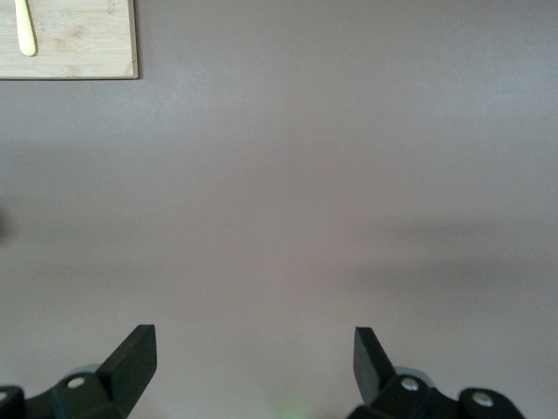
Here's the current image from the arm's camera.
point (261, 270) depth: 58cm
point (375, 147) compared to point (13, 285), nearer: point (375, 147)
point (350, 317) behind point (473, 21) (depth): 11cm
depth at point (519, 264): 55cm
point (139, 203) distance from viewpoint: 57cm
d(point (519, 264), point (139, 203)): 64cm
